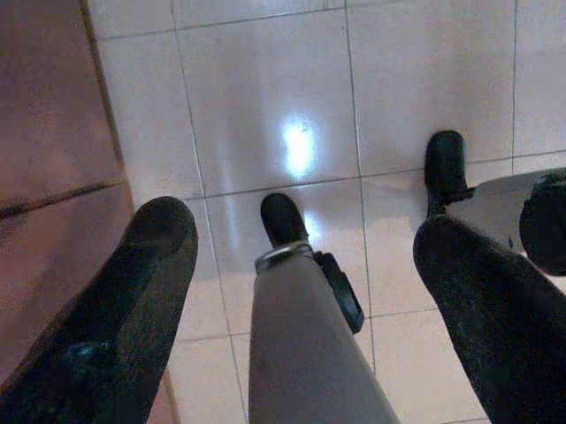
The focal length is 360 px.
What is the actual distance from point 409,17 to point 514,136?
0.292 meters

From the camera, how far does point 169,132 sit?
636 millimetres

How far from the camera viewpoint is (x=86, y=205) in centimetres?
50.6

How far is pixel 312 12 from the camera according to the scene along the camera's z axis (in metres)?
0.598

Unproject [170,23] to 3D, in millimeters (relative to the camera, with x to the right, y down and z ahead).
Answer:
(-190, -317, 593)

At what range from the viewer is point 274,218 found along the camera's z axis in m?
0.666

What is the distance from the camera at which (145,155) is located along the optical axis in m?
0.651

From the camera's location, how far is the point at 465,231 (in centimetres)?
8.8

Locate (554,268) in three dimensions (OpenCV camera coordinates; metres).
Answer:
(0.261, 0.055, 0.337)

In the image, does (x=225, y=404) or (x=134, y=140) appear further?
(x=225, y=404)

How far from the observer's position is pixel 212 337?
0.739 meters

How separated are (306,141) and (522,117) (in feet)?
1.316

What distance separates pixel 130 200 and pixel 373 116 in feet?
1.567

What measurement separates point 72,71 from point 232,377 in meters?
0.645

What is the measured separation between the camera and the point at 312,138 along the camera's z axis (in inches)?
25.59

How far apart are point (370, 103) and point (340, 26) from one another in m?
0.141

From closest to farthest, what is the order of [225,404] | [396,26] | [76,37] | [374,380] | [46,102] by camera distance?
[374,380], [46,102], [76,37], [396,26], [225,404]

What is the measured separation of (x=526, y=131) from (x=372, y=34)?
34.0cm

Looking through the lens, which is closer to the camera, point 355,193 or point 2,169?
point 2,169

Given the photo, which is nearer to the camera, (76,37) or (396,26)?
(76,37)

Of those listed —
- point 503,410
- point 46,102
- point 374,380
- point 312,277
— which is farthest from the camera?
point 46,102

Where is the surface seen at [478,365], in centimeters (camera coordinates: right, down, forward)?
(4.2, 3.3, 7.6)

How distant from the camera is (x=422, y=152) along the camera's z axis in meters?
0.655
